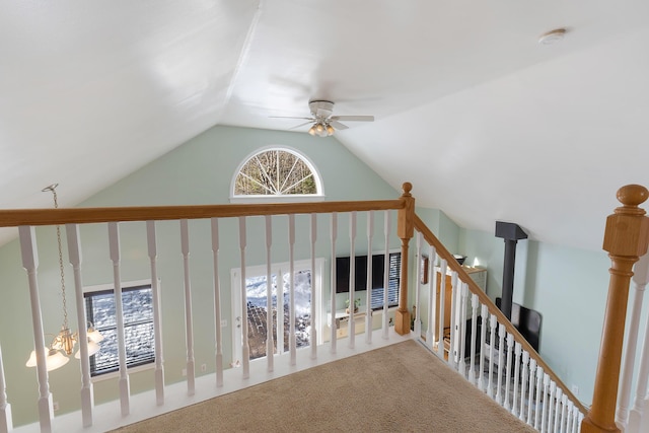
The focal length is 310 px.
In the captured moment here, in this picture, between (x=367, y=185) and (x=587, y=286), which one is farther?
(x=367, y=185)

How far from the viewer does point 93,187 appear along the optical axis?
13.1ft

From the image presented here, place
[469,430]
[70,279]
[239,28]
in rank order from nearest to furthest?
[469,430] → [239,28] → [70,279]

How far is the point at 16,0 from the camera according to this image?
0.81m

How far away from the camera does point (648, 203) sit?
3.15 meters

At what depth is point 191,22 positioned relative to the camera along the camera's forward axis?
155cm

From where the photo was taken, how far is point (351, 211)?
1779 mm

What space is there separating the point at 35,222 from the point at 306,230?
185 inches

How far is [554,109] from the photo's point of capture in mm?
2824

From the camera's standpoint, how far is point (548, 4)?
5.66 feet

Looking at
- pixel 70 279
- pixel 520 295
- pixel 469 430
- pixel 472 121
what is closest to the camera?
pixel 469 430

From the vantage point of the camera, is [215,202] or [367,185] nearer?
[215,202]

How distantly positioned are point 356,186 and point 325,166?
31.5 inches

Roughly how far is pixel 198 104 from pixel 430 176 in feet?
12.6

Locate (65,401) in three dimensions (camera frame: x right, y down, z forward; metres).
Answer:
(-3.57, 2.54, 4.30)

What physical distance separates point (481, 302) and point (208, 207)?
5.75 feet

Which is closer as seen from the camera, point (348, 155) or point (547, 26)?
point (547, 26)

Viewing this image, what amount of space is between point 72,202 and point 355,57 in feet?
13.3

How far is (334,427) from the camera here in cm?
128

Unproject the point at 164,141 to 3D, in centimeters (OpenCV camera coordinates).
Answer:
(-199, -94, 389)

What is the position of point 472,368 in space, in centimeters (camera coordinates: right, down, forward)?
(92, 95, 195)

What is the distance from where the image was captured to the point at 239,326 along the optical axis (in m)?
5.23

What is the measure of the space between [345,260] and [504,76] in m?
4.10
